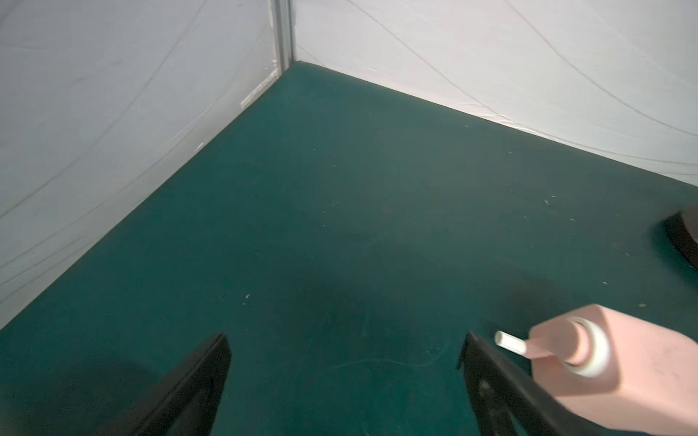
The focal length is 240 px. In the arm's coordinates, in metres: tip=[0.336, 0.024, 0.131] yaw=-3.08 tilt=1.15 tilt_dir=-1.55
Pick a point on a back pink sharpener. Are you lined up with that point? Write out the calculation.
Back pink sharpener: at (623, 362)
Spot straight below the gripper: (330, 387)
Error right in the picture ≈ 0.174 m
Error up in the picture ≈ 0.006 m
Picture right, in the arm's axes = (cos(yaw), sin(yaw)) = (cos(-3.08), sin(-3.08)) = (-0.998, -0.062)
Picture up, in the arm's axes = (-sin(yaw), cos(yaw)) = (0.062, -0.998)
Move = error right * picture right + error up * picture up = 0.174 * (-0.998, -0.062) + 0.006 * (0.062, -0.998) = (-0.173, -0.017) m
New position = tip + move = (0.336, 0.024) + (-0.173, -0.017) = (0.163, 0.007) m
Length of the move = sqrt((-0.173)^2 + (-0.017)^2) = 0.174 m
Lined up (within 0.02 m)? 0.174 >= 0.02, so no
